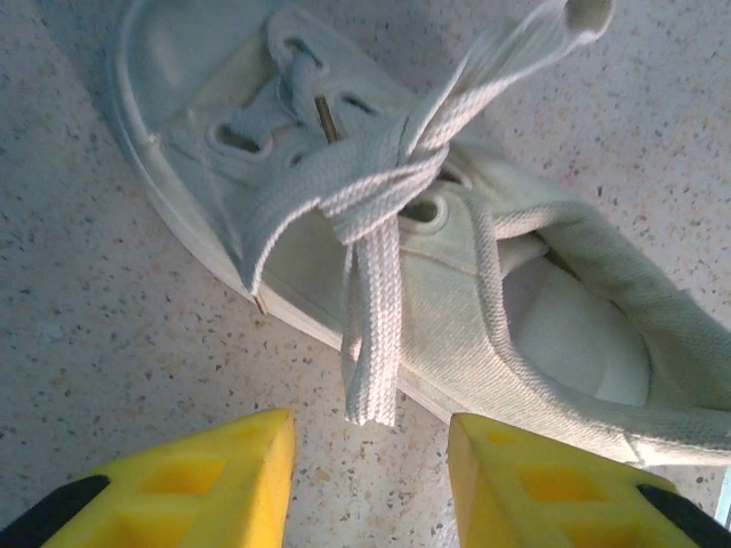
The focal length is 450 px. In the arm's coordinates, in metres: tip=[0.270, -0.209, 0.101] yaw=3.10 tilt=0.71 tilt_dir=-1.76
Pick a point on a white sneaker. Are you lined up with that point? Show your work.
White sneaker: at (498, 301)
Going straight down, the gripper lands at: (358, 423)
Gap right in the picture: about 0.032 m
Gap up in the picture: about 0.030 m
Picture right, in the arm's axes = (cos(yaw), sin(yaw)) = (cos(3.10), sin(3.10)) = (-0.999, 0.042)
Picture up, in the arm's axes = (-sin(yaw), cos(yaw)) = (-0.042, -0.999)
Move = gap right * picture right + gap up * picture up = 0.032 * (-0.999, 0.042) + 0.030 * (-0.042, -0.999) = (-0.033, -0.029) m
Goal = tip + move = (0.270, -0.209) + (-0.033, -0.029) = (0.237, -0.238) m
Length of the move = sqrt((-0.033)^2 + (-0.029)^2) = 0.044 m
Lined up (within 0.02 m)? 0.044 >= 0.02, so no
